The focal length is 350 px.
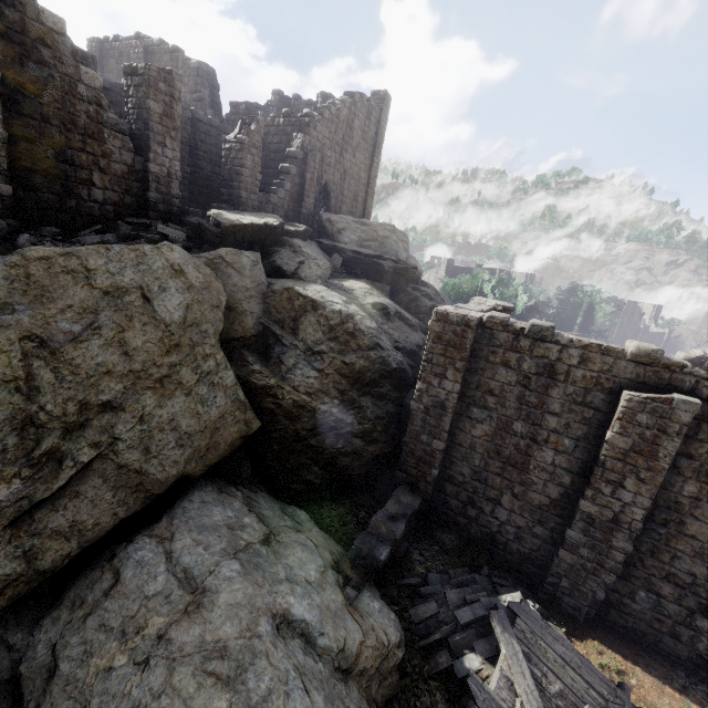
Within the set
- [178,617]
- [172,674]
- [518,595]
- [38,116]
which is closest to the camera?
[172,674]

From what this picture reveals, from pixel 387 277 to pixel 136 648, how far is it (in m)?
18.4

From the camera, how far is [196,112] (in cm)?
1941

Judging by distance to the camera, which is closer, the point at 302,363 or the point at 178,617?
the point at 178,617

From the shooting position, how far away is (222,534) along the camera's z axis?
8.02m

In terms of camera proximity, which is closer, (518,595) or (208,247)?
(518,595)

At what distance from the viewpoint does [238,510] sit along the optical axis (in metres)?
8.93

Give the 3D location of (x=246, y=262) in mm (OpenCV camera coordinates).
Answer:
(-3737, -3162, 12266)

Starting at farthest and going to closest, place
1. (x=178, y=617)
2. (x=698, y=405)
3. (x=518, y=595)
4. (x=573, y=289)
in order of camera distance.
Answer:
1. (x=573, y=289)
2. (x=518, y=595)
3. (x=698, y=405)
4. (x=178, y=617)

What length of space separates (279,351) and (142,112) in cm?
971

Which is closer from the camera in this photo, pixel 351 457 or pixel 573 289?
pixel 351 457

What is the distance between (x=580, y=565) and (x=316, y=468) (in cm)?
806

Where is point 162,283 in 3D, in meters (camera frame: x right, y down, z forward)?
(-5.00, -1.83, 9.22)

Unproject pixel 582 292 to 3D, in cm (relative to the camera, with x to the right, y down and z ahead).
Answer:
(3287, -883, 5094)

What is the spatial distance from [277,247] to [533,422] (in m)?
12.7

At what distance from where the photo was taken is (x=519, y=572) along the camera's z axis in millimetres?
10859

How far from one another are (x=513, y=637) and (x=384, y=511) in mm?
4202

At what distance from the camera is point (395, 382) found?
41.3ft

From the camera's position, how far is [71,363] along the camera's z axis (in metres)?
7.43

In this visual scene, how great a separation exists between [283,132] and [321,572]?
23040 mm

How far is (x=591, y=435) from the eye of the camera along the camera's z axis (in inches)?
364

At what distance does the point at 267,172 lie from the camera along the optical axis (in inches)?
885

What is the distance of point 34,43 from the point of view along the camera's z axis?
952 cm
